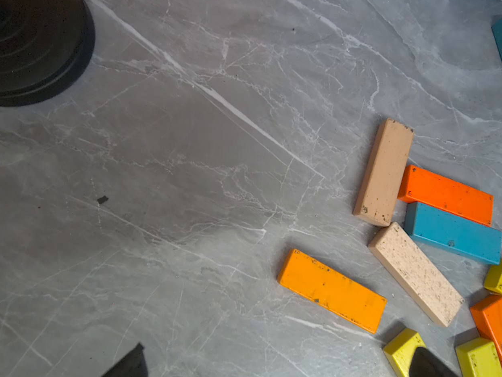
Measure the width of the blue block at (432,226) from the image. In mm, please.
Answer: about 31 millimetres
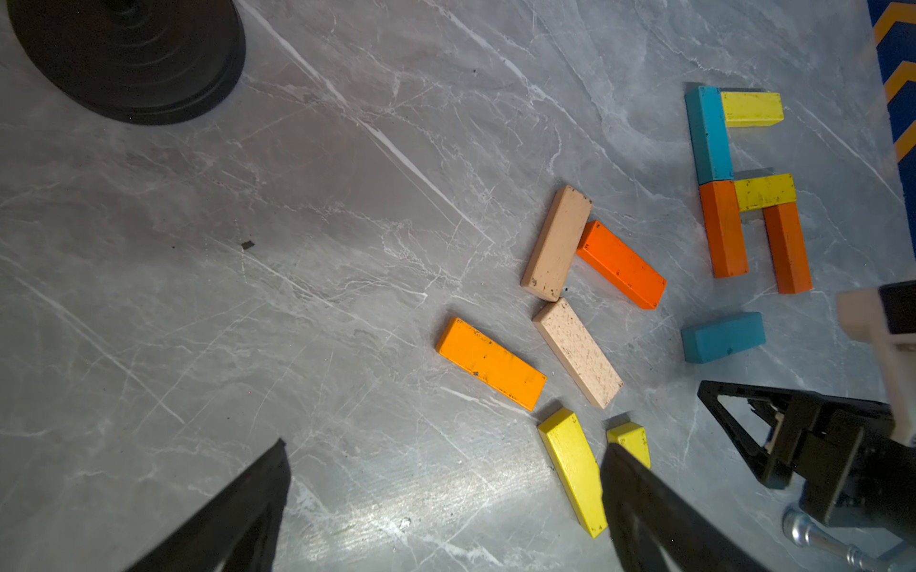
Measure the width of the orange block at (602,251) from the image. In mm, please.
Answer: about 34 millimetres
